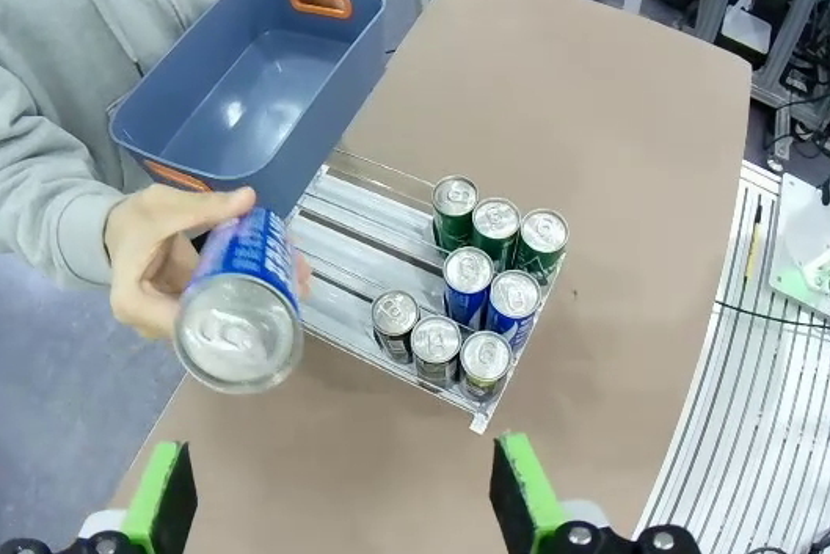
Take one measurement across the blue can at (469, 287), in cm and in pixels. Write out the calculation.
True span ≈ 4.3 cm
Edges: (446, 282), (488, 291)
Apparent span = √((488 − 446)² + (291 − 282)²) = 43 px
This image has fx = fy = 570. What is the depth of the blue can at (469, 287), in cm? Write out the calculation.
Distance from the camera = focal length × true span / apparent span = 570 × 4.3 / 43 = 57.0 cm
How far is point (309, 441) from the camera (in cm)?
66.8
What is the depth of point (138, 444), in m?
1.63
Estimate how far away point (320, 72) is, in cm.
61.9
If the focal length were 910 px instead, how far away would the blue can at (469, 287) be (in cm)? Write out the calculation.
Distance from the camera = focal length × true span / apparent span = 910 × 4.3 / 43 = 91.0 cm
